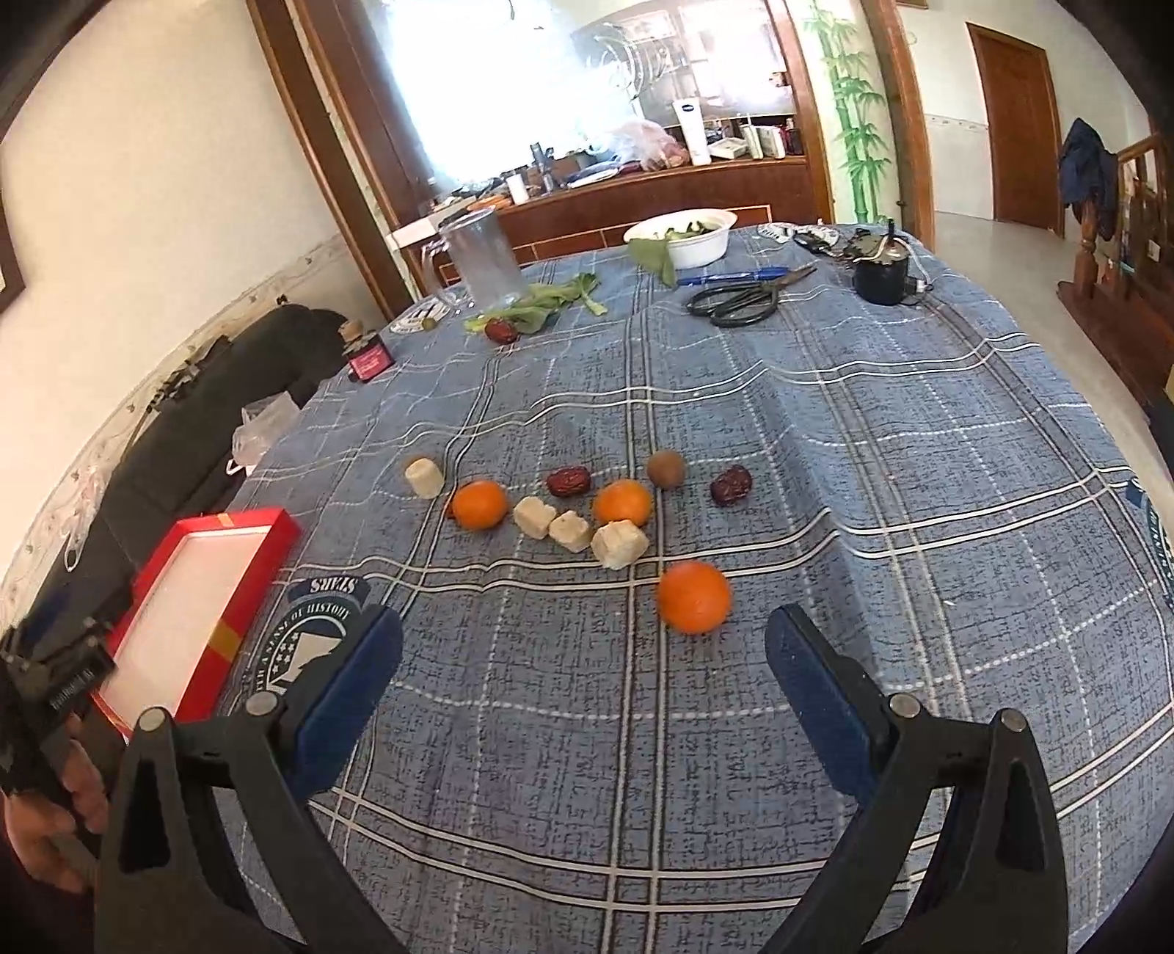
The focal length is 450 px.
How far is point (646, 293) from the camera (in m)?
0.493
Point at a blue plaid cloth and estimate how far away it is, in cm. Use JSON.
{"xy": [564, 773], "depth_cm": 16.4}
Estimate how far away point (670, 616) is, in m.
0.187
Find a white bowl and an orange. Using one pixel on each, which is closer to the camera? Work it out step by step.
White bowl: at (703, 249), depth ≈ 48.9 cm
Orange: at (695, 601), depth ≈ 18.2 cm
Depths: 18.2 < 48.9
Closer: orange
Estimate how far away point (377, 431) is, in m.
0.444
